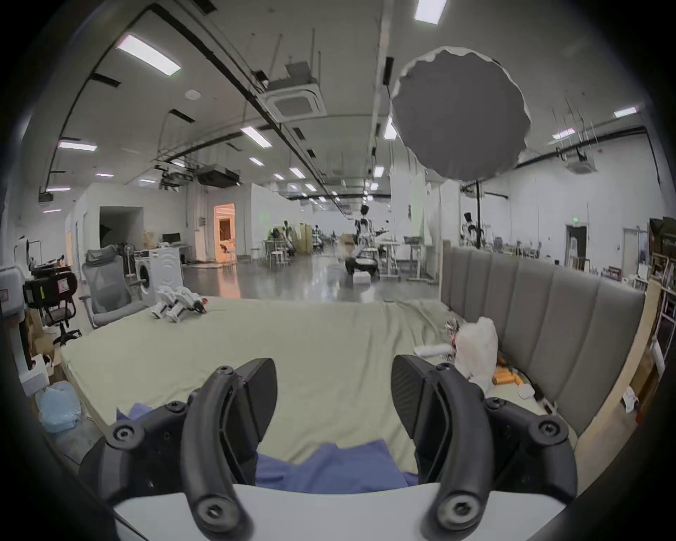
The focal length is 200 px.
Input: The white plush toy located at <475, 347> is it farther from camera than the point at <176, 208>? Return JSON.
Output: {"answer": false}
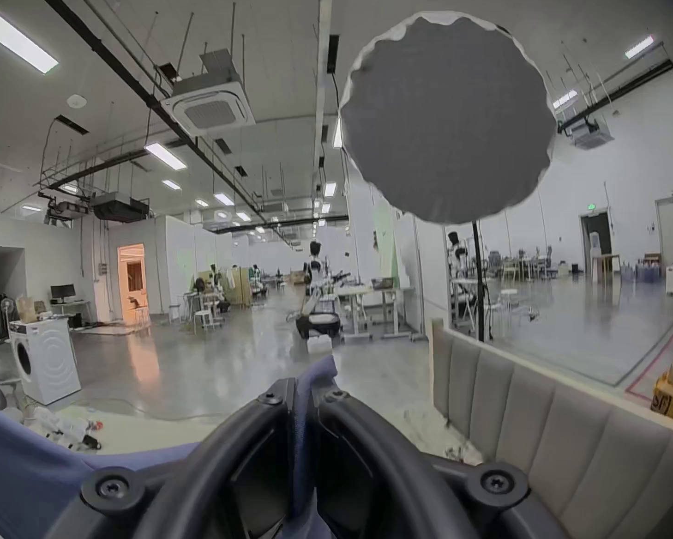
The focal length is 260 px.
Input: The point at <182, 137> is it farther from camera than the point at <214, 420>? Return JSON.
Output: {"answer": true}
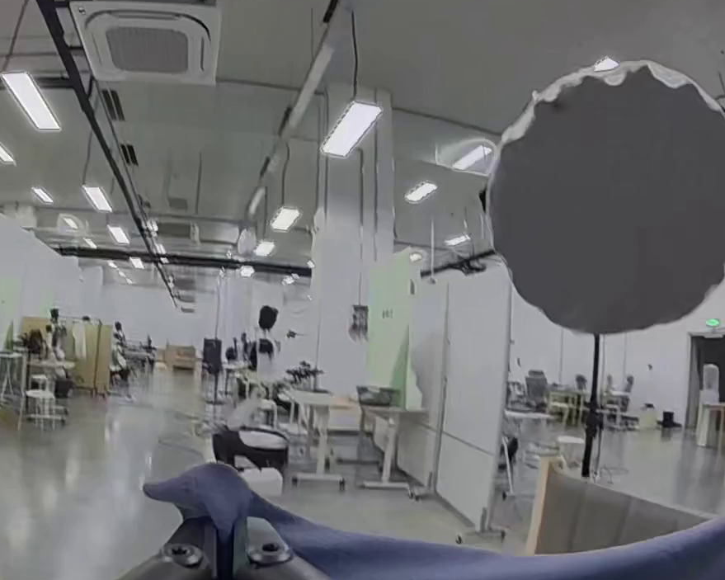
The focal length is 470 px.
Input: The point at <405, 259> is it farther from camera than the point at <105, 3>? Return JSON.
Output: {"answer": true}
